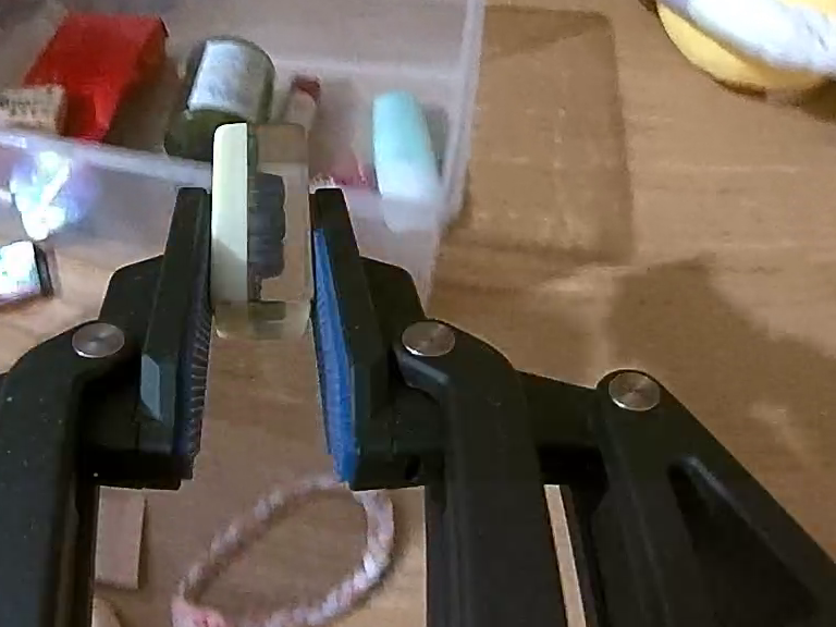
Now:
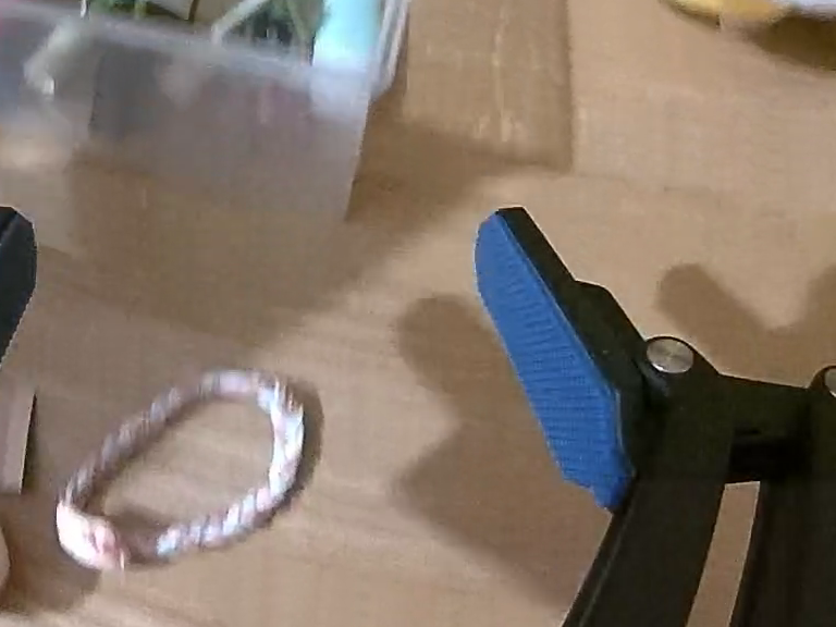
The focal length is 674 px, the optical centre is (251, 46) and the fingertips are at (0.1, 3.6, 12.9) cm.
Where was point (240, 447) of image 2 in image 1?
[337, 538]
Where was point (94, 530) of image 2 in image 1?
[205, 618]
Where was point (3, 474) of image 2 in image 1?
[119, 573]
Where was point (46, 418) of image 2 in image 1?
[157, 521]
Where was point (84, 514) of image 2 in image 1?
[196, 604]
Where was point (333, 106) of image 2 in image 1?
[407, 219]
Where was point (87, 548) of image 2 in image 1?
out of view
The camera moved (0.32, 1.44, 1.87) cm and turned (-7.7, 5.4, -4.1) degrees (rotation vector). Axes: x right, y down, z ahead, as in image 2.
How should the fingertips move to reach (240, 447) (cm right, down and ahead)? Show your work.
Match in image 1: (337, 538)
Lens distortion: too large to triangulate
Depth by eye ≈ 16.0 cm
Right of the camera ≈ -0.3 cm
Down from the camera ≈ 11.0 cm
From the fingertips = (right, down, depth) - fingertips = (-0.3, 11.0, 16.0) - (0.1, 3.6, 12.9) = (-0.4, 7.4, 3.1) cm
If I closed now, would that point be between the fingertips? no
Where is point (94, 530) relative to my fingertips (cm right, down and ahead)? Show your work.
Match in image 1: (205, 618)
Lens distortion: too large to triangulate
Depth by eye ≈ 13.3 cm
Right of the camera ≈ -3.9 cm
Down from the camera ≈ 12.1 cm
From the fingertips = (right, down, depth) - fingertips = (-3.9, 12.1, 13.3) - (0.1, 3.6, 12.9) = (-4.0, 8.5, 0.4) cm
If I closed now, would that point be between the fingertips? no
